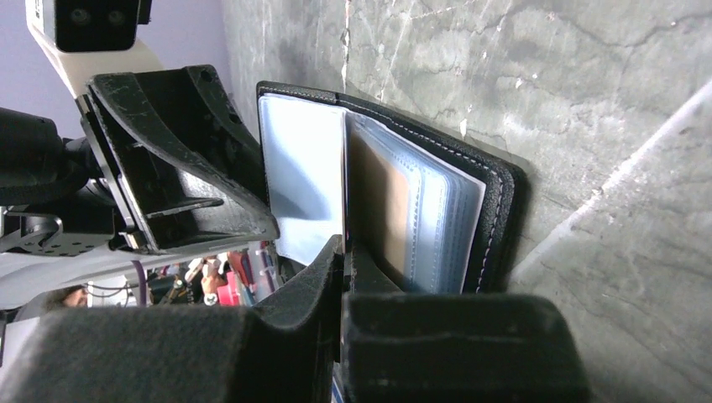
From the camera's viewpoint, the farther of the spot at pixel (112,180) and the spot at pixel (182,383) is the spot at pixel (112,180).
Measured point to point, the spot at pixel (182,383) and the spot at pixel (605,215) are 0.07m apart.
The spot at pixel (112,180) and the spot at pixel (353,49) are 0.16m apart.
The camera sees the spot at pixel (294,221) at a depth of 0.20m.
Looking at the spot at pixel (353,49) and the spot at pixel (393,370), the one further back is the spot at pixel (353,49).
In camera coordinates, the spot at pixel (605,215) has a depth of 0.07m.
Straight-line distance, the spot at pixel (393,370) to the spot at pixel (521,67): 0.07m.
